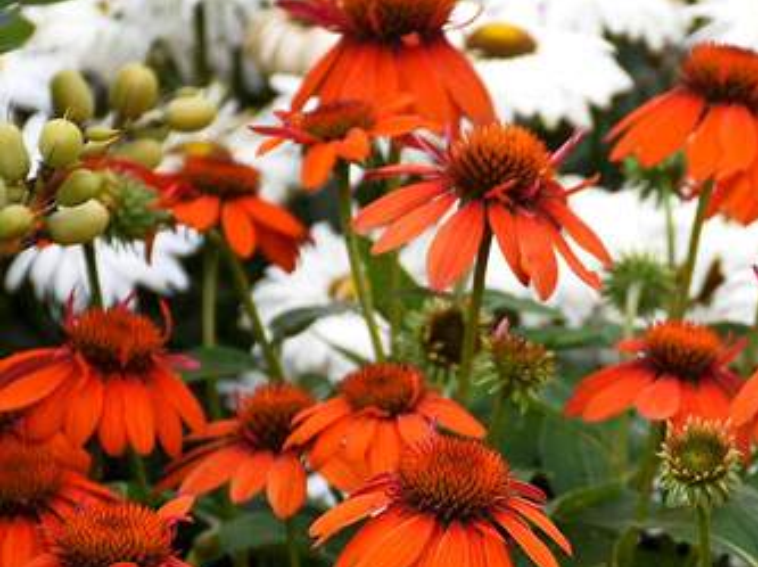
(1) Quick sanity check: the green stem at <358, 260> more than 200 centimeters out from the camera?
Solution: No.
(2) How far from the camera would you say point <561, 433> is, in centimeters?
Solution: 101.0 centimeters.
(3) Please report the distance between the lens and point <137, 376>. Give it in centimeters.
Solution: 90.4 centimeters.
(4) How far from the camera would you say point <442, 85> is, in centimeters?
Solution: 95.7 centimeters.
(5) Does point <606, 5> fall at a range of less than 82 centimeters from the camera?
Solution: No.
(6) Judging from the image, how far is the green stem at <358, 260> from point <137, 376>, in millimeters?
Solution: 86 millimeters.
